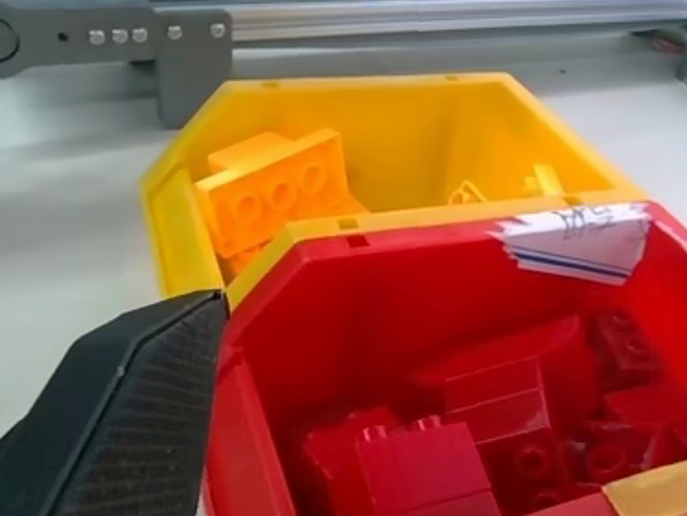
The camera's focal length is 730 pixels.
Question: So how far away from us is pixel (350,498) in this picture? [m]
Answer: That's 0.177 m.

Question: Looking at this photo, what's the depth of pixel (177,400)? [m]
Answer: It's roughly 0.083 m from the lens.

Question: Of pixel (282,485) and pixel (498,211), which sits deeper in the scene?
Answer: Pixel (498,211) is farther.

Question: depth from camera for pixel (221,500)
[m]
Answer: 0.196 m or so.

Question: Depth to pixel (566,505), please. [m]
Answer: That's 0.149 m.

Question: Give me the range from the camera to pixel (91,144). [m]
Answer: That's 0.413 m.

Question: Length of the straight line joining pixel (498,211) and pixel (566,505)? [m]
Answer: They're about 0.115 m apart.

